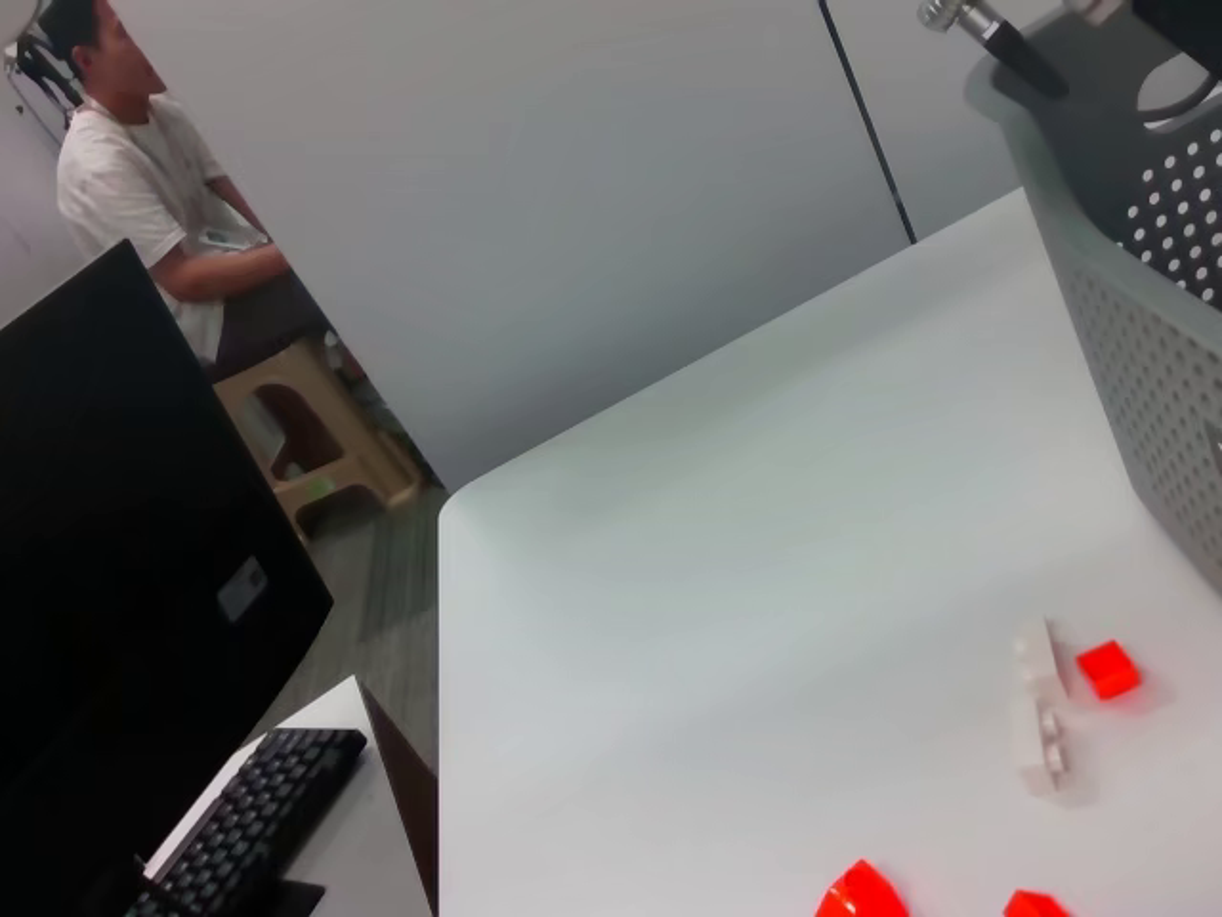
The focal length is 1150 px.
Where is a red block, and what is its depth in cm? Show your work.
Location: (1108, 671)
Edges: (1087, 680), (1131, 658)
Span in the image = √((1131 − 1087)² + (680 − 658)²) = 49 px
Physical span ≈ 1.7 cm
Distance from the camera = focal length × physical span ÷ span in the image = 1150 × 1.7 ÷ 49 = 39.9 cm
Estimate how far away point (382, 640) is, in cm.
212.9
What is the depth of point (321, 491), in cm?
254.9
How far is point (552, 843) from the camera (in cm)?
49.3
